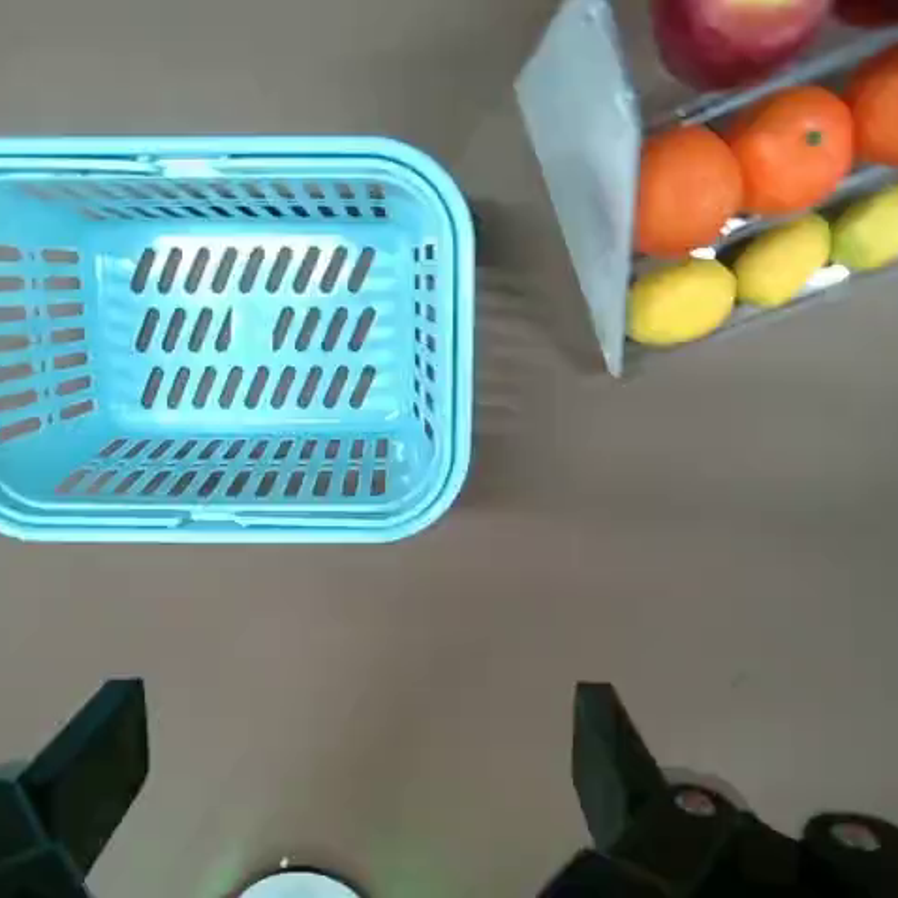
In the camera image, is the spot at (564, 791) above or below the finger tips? Below
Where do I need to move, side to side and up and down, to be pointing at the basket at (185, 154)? Left by 11.6 cm and up by 18.5 cm
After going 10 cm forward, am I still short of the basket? Yes
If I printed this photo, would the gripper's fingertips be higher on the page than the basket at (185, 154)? No
